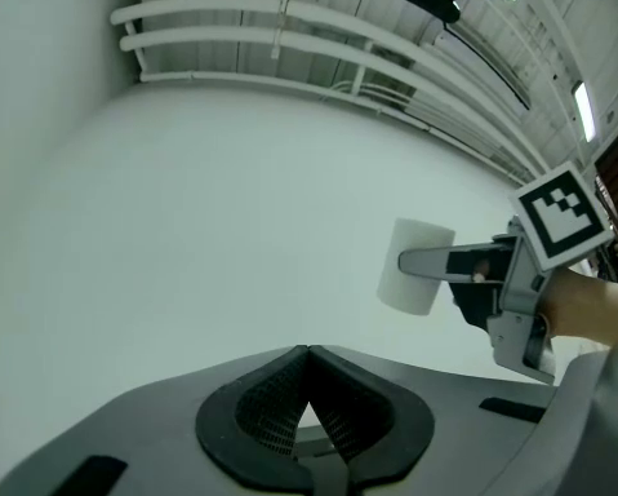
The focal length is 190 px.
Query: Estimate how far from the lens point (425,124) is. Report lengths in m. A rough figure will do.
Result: approx. 1.12 m
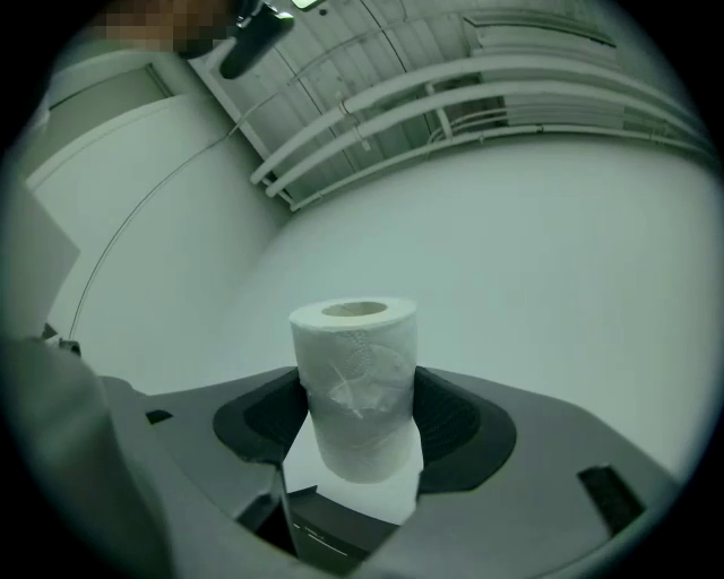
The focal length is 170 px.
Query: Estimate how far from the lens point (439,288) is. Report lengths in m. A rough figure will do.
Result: approx. 0.35 m
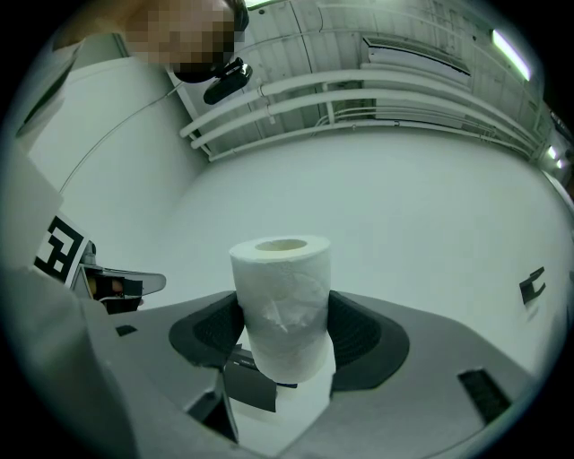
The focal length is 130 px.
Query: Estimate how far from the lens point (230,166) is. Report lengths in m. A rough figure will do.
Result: approx. 1.14 m
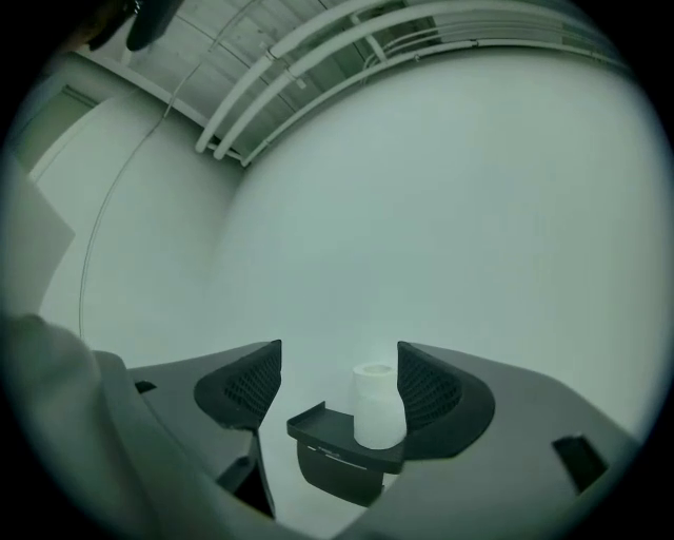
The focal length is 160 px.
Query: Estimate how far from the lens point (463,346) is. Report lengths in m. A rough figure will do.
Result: approx. 0.17 m
